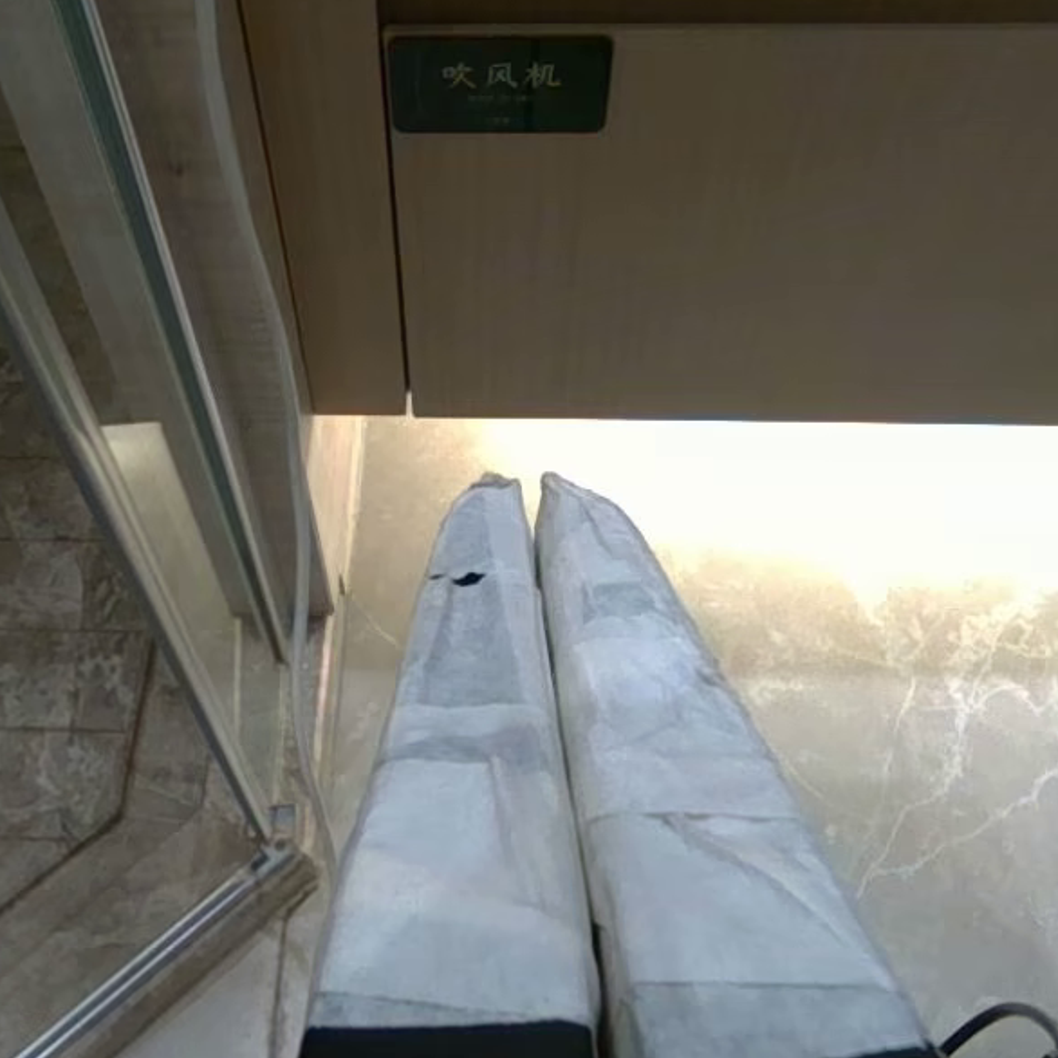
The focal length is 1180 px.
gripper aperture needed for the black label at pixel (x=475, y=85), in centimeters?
That'd be about 4 cm.
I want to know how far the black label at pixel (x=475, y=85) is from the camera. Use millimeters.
The camera is 508 mm from the black label at pixel (x=475, y=85).
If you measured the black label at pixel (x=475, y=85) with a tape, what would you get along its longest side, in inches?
4 in or so.
